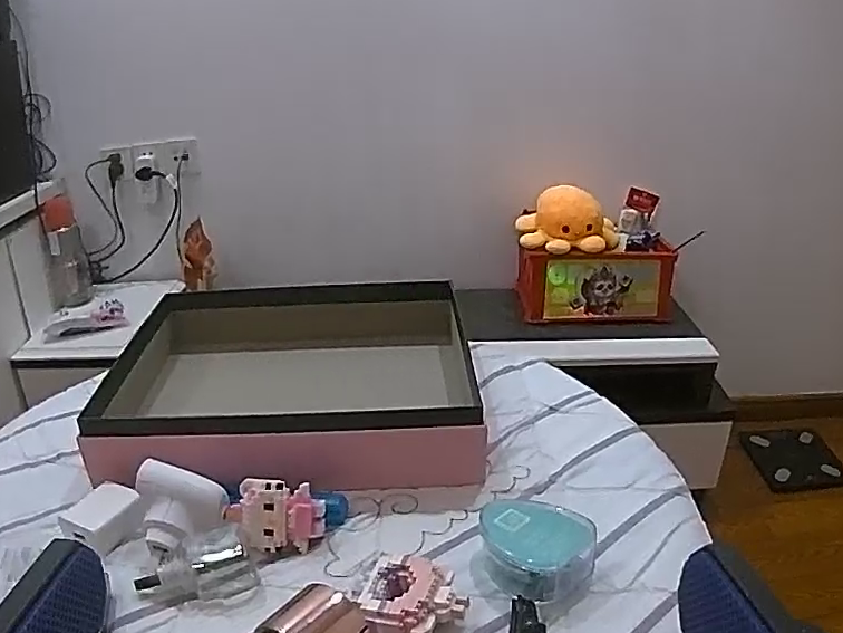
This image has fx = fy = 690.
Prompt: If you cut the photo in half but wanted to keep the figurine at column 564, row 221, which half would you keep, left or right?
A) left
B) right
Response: B

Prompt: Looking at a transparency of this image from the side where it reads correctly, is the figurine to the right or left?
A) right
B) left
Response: A

